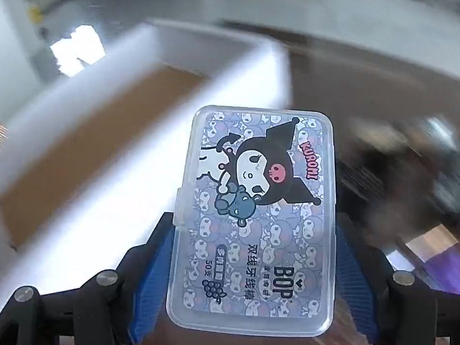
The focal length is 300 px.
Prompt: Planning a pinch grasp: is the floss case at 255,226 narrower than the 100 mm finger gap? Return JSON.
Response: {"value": true}

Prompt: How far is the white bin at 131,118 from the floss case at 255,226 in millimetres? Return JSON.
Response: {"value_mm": 452}

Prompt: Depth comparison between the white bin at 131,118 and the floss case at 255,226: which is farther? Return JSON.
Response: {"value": "white bin"}

